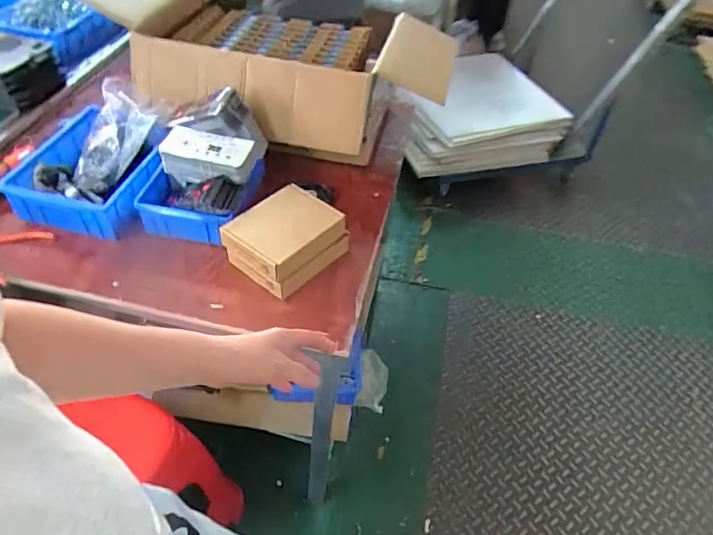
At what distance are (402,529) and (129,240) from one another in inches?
37.21

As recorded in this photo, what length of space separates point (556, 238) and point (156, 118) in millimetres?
1586

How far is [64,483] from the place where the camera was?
0.825 feet

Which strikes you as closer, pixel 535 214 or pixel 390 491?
pixel 390 491

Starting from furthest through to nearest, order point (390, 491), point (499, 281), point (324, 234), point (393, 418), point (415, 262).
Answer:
point (499, 281) > point (415, 262) > point (393, 418) > point (390, 491) > point (324, 234)

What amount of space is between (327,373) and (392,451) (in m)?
0.371

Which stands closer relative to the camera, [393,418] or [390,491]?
[390,491]

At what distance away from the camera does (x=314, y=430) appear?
1157mm

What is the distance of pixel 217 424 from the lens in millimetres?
1145

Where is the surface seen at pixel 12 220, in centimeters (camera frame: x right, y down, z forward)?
(-61.4, -8.4, 92.4)

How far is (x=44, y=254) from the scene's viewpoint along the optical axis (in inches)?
34.92

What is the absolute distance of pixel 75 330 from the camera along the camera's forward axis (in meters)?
0.430

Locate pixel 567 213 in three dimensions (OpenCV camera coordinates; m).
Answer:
(0.808, -0.207, 1.977)

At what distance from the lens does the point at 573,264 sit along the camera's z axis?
1990mm

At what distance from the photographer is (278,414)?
1.168m

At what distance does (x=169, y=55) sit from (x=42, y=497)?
3.120ft

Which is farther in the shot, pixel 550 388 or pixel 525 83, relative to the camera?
pixel 525 83

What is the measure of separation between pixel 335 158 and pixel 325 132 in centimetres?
8.6

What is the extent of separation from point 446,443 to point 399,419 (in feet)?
0.486

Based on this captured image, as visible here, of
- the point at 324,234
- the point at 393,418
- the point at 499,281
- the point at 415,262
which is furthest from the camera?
the point at 499,281

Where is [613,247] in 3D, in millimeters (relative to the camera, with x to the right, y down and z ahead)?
(973, -76, 1955)

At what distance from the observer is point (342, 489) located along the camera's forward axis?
1.346 metres

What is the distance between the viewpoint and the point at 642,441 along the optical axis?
1499 mm
